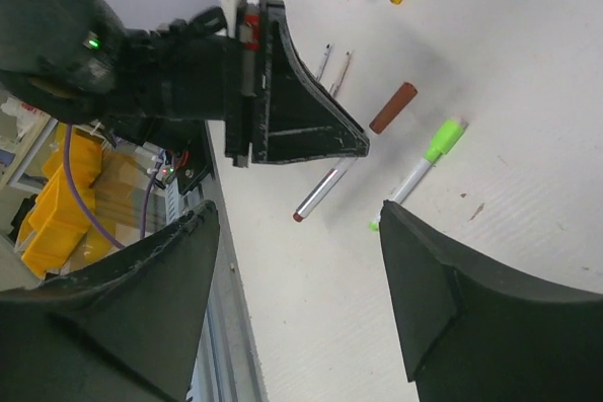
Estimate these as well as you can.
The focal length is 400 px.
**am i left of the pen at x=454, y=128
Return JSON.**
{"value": true}

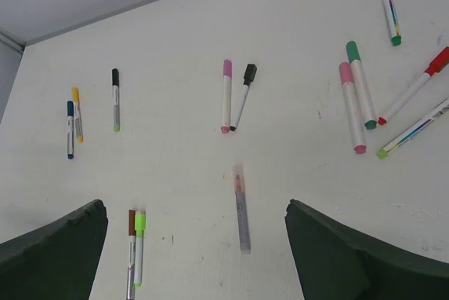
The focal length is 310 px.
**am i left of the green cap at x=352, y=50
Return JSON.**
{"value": true}

